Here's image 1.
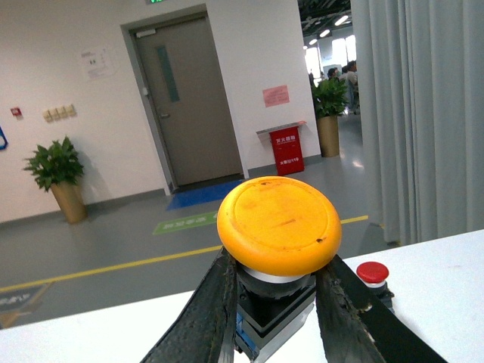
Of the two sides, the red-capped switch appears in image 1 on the right.
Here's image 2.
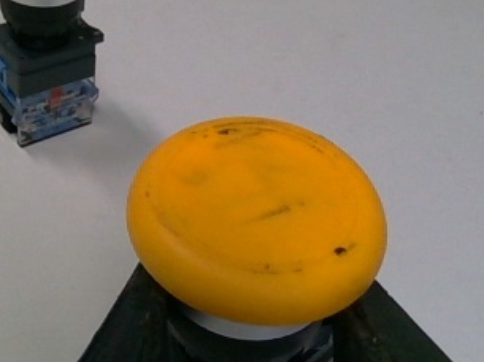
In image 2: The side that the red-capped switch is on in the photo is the left.
